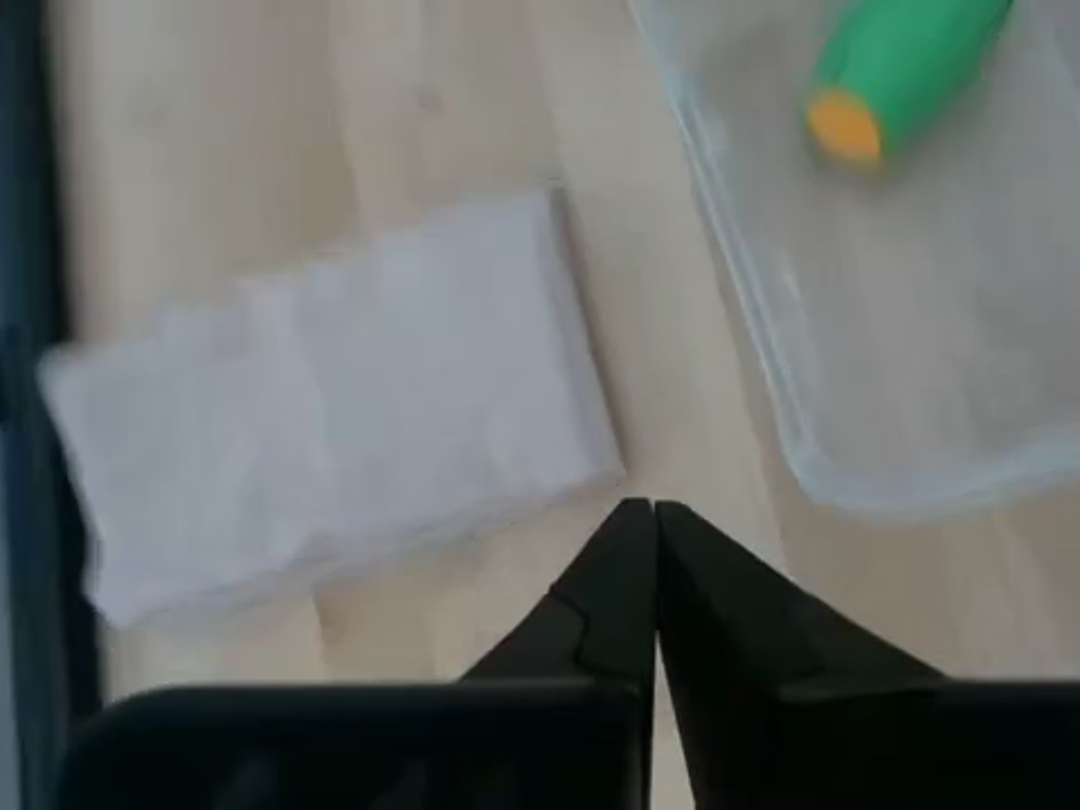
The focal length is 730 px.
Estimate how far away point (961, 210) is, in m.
0.25
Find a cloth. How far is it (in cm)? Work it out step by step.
Position in the image: (345, 412)
Endpoints: (283, 275), (376, 562)
Apparent size = √((376 − 283)² + (562 − 275)²) = 302 px
Real size ≈ 12.2 cm
Distance from the camera = focal length × real size / apparent size = 730 × 12.2 / 302 = 29.5 cm
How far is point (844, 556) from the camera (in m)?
0.24
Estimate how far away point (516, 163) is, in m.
0.29
